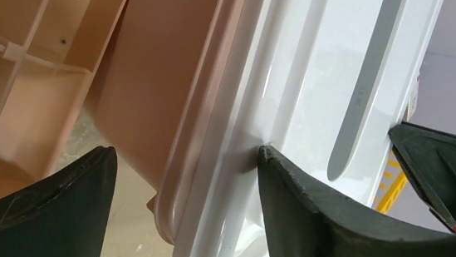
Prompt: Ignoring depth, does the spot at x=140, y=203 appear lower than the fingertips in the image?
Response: Yes.

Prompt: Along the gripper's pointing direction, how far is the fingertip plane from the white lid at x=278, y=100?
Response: Roughly 16 millimeters ahead of the tips.

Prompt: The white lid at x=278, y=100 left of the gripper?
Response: no

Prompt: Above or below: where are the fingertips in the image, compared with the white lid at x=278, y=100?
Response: The fingertips appear below the white lid at x=278, y=100 in the image.

